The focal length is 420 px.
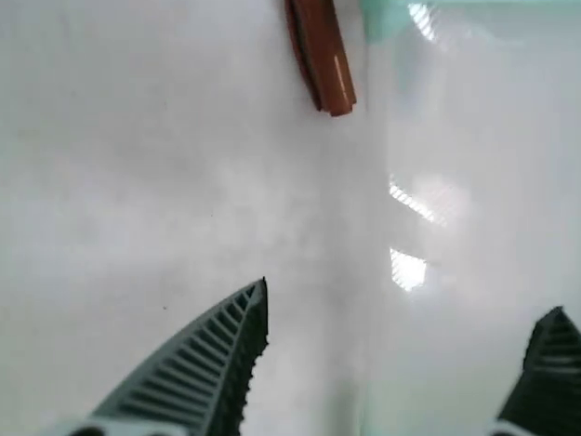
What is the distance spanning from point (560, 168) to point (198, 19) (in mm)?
142

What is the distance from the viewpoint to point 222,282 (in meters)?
0.17

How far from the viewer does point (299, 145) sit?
15.3 centimetres

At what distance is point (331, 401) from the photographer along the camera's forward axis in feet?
0.62

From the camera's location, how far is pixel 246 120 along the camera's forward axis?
0.15 meters

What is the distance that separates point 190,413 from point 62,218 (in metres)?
0.10

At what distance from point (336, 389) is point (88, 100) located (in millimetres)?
153

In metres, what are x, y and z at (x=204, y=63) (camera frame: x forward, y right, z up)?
(0.142, -0.029, 0.052)

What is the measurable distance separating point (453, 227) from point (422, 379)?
7.4 cm

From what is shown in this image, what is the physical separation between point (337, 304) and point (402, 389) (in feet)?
0.18

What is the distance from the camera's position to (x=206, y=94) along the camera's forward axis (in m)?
0.15

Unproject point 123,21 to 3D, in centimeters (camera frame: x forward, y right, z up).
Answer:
(13.7, -5.4, 6.4)

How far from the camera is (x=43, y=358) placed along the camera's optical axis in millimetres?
173

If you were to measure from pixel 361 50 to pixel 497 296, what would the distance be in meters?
0.12

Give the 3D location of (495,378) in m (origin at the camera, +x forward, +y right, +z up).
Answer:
(0.194, 0.095, -0.074)

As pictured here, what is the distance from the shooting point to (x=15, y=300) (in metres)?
0.17

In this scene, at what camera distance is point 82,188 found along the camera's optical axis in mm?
153

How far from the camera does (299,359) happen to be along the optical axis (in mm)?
182
